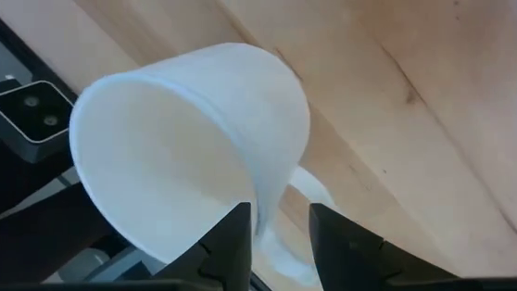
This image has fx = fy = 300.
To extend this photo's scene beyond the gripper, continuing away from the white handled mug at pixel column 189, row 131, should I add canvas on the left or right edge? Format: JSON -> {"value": "right"}
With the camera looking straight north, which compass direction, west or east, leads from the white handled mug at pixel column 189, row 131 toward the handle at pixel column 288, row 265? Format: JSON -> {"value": "east"}
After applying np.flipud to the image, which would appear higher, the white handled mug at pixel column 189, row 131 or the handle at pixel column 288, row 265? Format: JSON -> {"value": "the handle"}
